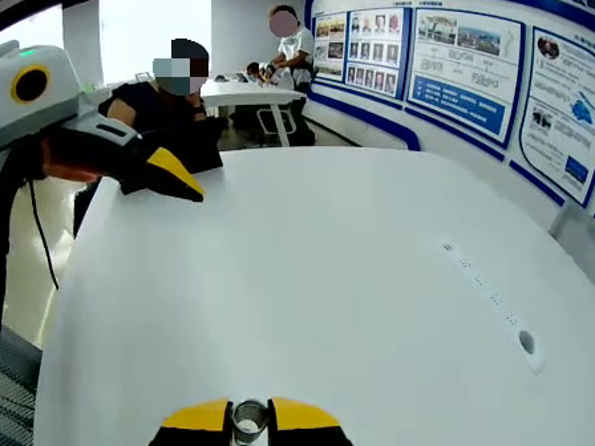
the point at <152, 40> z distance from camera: 123.9 in
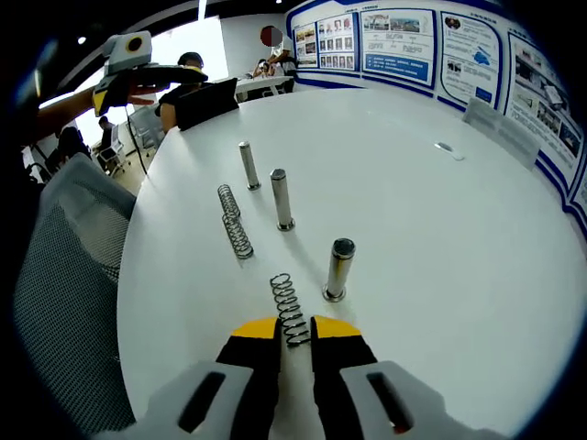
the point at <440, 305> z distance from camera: 4.4 in
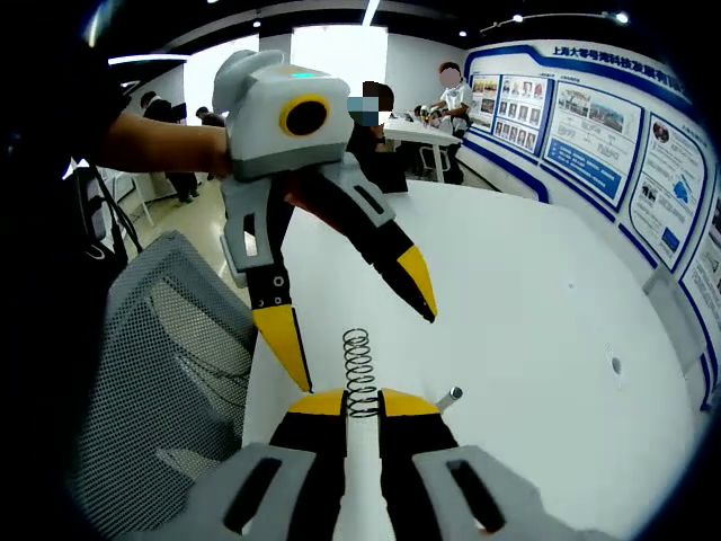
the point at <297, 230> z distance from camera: 17.7 in
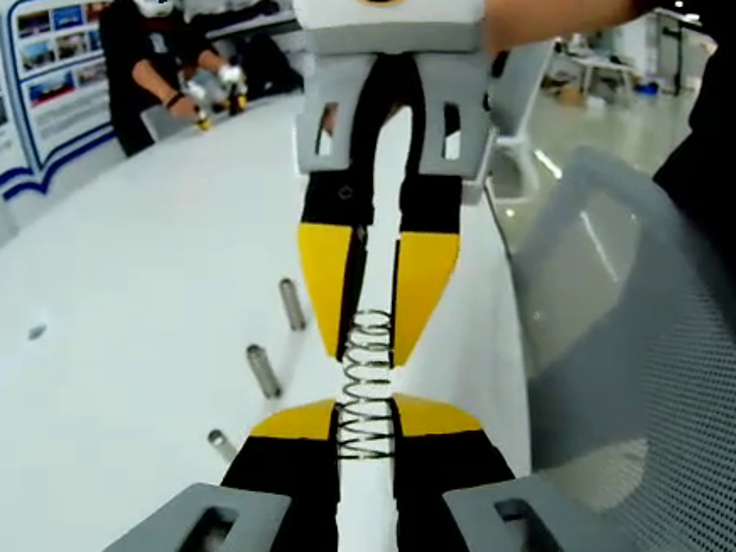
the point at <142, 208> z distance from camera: 25.3 in
